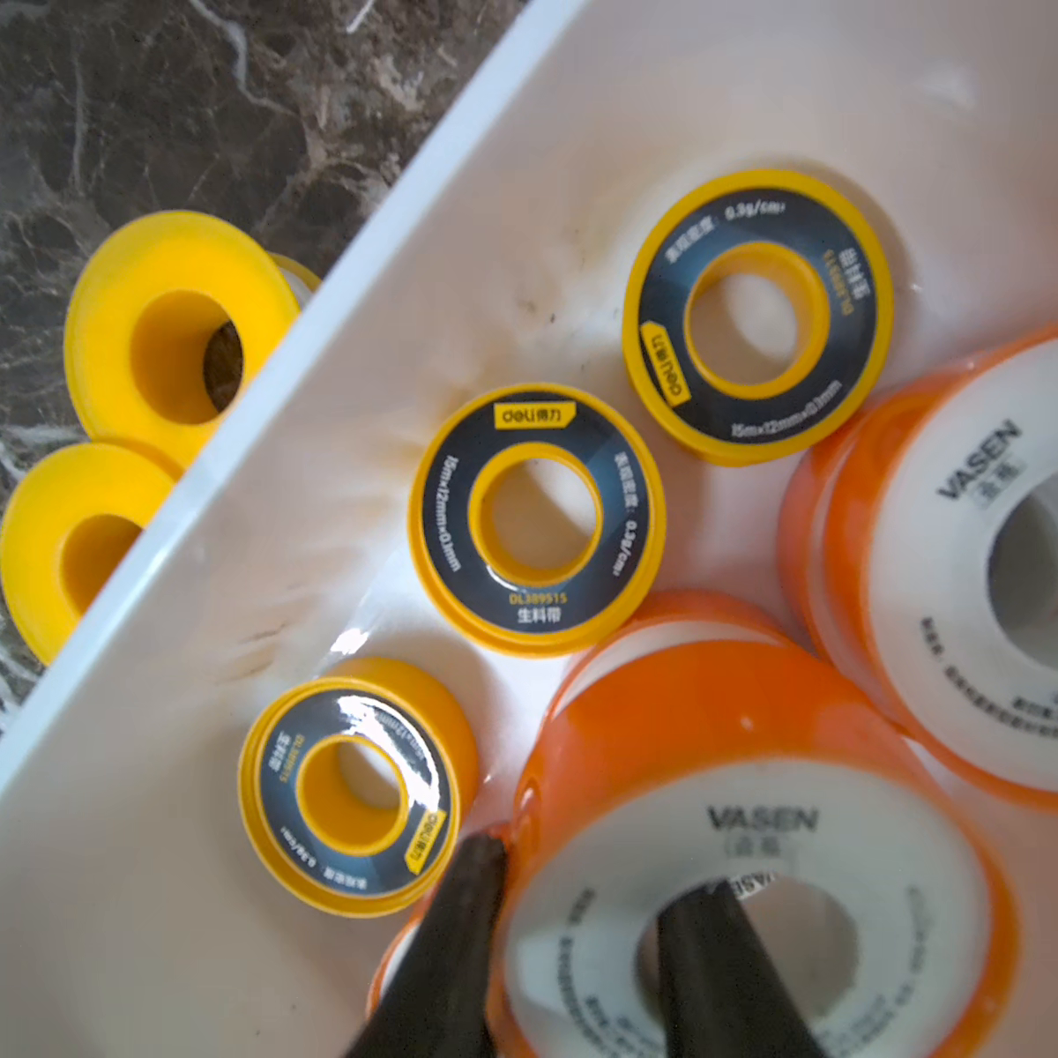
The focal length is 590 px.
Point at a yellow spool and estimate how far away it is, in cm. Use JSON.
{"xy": [83, 504], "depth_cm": 13.6}
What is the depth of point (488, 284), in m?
0.108
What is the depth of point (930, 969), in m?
0.081
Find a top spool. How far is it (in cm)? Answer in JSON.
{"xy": [771, 226], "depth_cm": 11.9}
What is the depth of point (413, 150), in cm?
14.6
